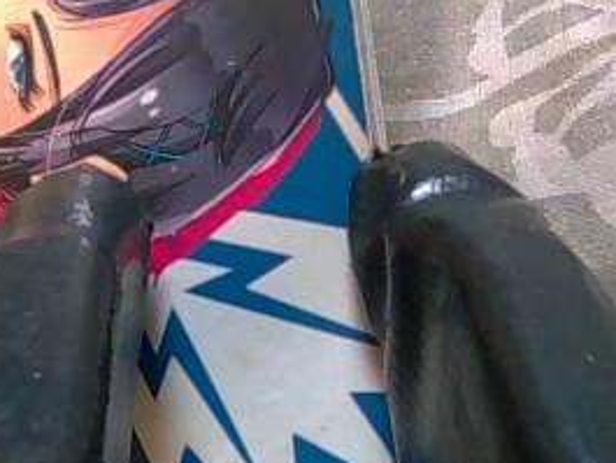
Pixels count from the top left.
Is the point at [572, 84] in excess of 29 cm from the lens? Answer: no
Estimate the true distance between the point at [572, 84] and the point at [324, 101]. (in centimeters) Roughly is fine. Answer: 3
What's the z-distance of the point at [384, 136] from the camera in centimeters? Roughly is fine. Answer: 12
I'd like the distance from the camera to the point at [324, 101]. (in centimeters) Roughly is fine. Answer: 12
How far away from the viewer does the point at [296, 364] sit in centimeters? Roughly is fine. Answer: 11
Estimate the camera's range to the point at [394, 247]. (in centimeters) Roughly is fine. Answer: 10
